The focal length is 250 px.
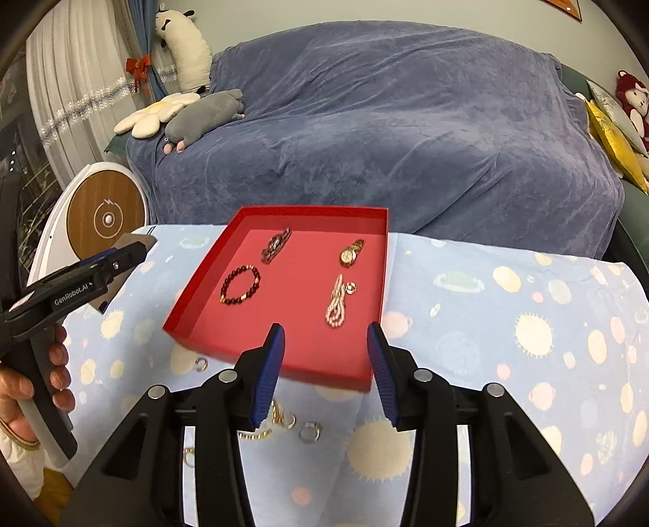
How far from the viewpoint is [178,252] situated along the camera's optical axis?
0.42 meters

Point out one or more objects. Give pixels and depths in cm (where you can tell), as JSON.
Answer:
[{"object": "ring", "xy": [310, 431]}, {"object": "pearl bracelet", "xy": [336, 302]}, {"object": "gold chain", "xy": [274, 409]}, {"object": "dark bead bracelet", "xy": [241, 284]}, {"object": "gold watch", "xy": [350, 253], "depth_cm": 33.6}, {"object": "red tray", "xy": [202, 300], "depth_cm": 31.4}]

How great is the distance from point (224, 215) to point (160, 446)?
3.293 ft

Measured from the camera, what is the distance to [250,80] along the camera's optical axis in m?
1.08

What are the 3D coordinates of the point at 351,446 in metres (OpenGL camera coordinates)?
(0.025, -0.170, -0.185)

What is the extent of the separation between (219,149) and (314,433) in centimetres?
95.2

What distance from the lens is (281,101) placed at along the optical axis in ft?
3.30

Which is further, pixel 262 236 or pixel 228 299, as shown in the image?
pixel 262 236

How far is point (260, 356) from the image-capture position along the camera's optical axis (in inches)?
3.52

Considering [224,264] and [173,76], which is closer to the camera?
[224,264]

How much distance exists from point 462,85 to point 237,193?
3.458 feet

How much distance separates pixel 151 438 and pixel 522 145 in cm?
100.4

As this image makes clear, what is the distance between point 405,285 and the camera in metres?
0.30

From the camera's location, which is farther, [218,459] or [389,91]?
[389,91]

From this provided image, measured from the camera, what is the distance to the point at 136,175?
0.90 meters

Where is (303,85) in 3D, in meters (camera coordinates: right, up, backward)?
(-0.100, 0.827, -0.943)

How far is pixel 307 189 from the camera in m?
0.80

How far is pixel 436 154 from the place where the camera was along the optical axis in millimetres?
630
